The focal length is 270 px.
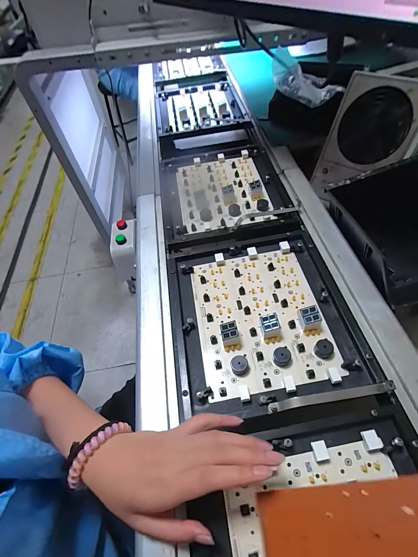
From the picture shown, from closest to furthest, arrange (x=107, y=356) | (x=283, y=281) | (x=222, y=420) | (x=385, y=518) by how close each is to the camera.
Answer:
(x=385, y=518) < (x=222, y=420) < (x=283, y=281) < (x=107, y=356)

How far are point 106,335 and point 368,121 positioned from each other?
1.201 meters

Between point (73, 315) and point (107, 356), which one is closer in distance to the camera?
point (107, 356)

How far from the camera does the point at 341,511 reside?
176 mm

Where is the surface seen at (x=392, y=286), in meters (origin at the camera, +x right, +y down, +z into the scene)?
(0.306, 0.016, 0.434)

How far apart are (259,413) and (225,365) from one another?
70mm

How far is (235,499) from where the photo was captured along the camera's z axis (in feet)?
0.773

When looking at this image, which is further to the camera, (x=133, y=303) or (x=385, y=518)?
(x=133, y=303)

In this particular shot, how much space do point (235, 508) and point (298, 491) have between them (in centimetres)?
7.5

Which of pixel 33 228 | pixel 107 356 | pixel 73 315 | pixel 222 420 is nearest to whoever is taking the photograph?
pixel 222 420

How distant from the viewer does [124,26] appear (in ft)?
2.336

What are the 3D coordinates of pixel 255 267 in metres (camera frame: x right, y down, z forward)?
(0.075, -0.013, 0.420)

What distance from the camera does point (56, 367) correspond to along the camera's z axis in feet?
1.229

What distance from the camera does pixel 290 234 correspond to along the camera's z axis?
446mm

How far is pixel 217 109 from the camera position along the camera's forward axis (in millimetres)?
770

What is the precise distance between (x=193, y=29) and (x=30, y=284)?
139.1cm

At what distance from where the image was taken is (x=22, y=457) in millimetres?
211

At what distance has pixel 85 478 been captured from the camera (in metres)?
0.237

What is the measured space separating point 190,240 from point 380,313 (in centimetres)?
30.7

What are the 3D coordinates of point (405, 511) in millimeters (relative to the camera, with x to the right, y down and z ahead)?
(132, 156, 157)

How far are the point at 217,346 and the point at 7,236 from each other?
1940 millimetres

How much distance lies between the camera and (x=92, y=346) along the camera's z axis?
3.973 feet

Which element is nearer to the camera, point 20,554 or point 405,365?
point 20,554
